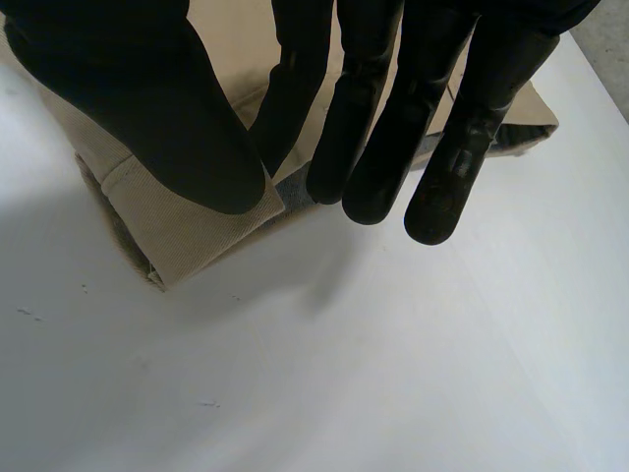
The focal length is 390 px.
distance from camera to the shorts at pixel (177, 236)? 13.0 cm from the camera.
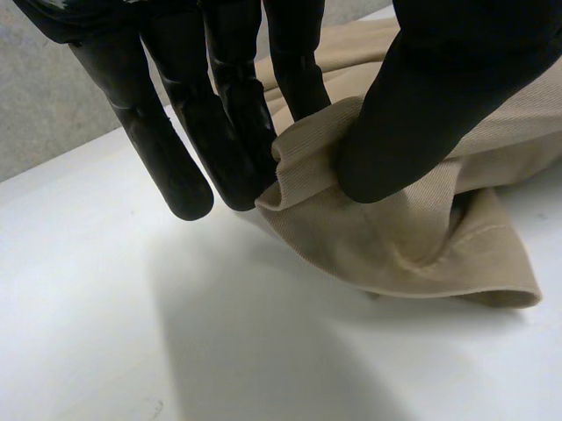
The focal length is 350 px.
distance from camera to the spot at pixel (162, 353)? 15.5 cm from the camera.
